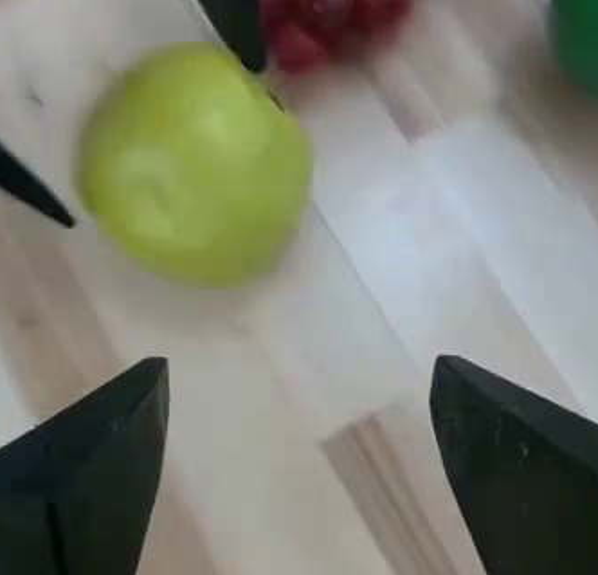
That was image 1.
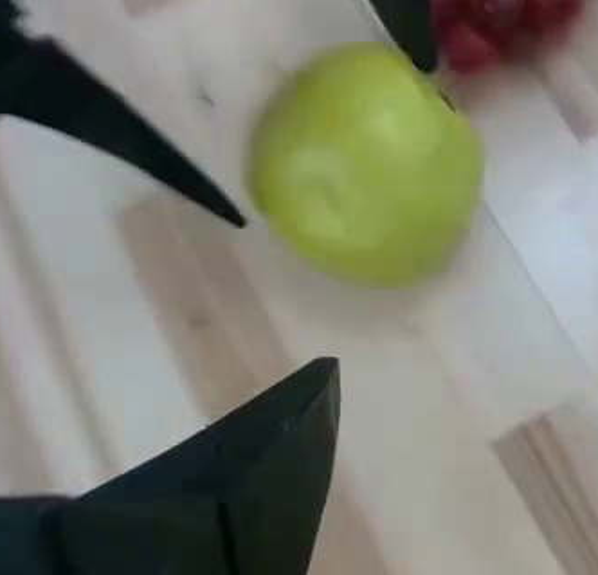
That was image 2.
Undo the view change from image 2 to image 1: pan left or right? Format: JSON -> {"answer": "left"}
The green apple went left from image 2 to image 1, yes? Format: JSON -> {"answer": "yes"}
